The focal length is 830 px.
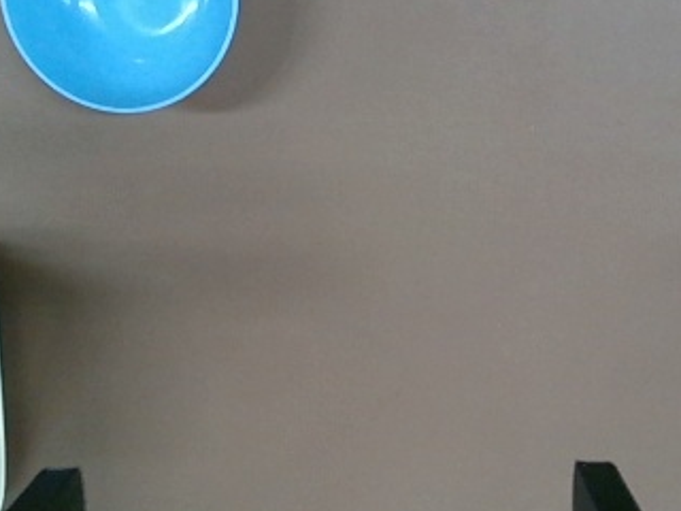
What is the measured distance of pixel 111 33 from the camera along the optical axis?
0.51m

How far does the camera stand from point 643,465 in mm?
588

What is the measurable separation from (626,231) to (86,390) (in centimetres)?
38.7

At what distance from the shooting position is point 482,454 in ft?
1.95

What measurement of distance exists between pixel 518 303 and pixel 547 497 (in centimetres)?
14.9

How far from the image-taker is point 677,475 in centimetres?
58.8

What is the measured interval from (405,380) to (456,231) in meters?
0.11

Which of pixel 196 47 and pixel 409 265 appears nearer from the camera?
pixel 196 47

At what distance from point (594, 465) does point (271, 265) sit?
1.399 ft

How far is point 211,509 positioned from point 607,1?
0.45 meters

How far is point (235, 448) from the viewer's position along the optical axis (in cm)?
60.6

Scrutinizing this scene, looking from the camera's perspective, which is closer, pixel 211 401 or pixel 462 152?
pixel 462 152

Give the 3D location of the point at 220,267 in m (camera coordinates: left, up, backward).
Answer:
(0.080, -0.007, -0.563)

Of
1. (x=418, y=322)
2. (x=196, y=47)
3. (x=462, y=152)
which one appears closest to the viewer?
(x=196, y=47)

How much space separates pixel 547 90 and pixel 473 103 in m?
0.05

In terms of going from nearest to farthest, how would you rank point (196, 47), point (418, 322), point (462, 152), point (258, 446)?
1. point (196, 47)
2. point (462, 152)
3. point (418, 322)
4. point (258, 446)

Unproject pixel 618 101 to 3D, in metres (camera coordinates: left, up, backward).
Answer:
(-0.177, 0.098, -0.509)

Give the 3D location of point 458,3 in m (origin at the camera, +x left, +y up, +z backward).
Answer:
(-0.074, 0.157, -0.498)

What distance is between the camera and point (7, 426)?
612 millimetres

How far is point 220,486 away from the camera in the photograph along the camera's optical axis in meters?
0.62

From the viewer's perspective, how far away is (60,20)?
1.609 ft

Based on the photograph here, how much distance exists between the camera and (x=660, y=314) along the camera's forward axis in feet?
1.81

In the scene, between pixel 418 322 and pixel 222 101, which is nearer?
pixel 222 101
